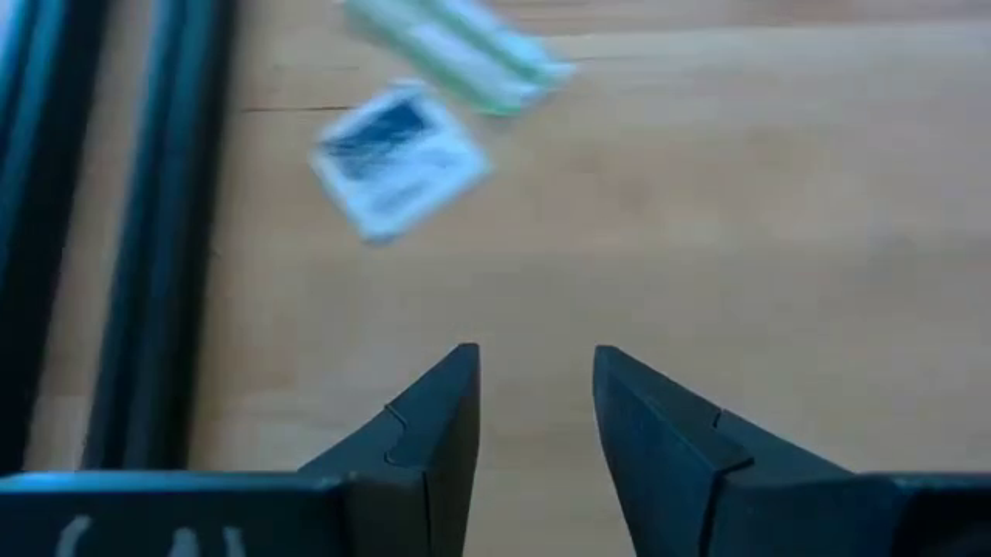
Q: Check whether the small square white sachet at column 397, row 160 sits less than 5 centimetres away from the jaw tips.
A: no
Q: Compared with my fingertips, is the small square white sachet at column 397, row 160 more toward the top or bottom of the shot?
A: top
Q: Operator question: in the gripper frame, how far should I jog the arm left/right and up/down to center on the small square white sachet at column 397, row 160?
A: left by 4.9 centimetres and up by 3.4 centimetres
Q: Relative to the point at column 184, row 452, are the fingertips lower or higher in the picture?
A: higher
